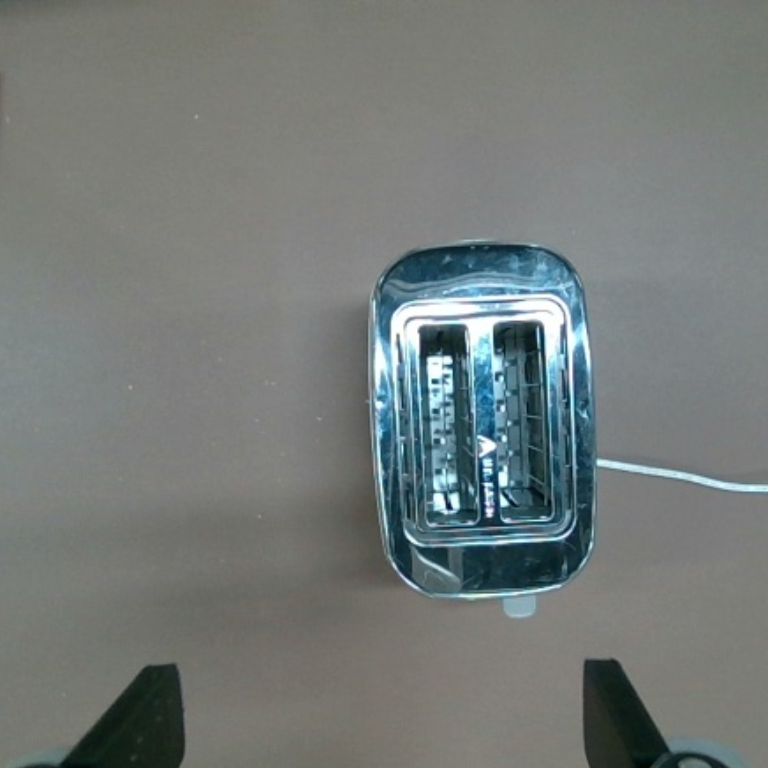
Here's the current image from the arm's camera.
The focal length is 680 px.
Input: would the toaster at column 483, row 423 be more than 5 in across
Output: Yep.
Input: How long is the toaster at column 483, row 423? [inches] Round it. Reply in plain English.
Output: Based on the photo, the length of the toaster at column 483, row 423 is estimated at 10 in.
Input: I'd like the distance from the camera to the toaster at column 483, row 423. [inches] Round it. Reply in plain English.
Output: The toaster at column 483, row 423 sits 19 in from the camera.
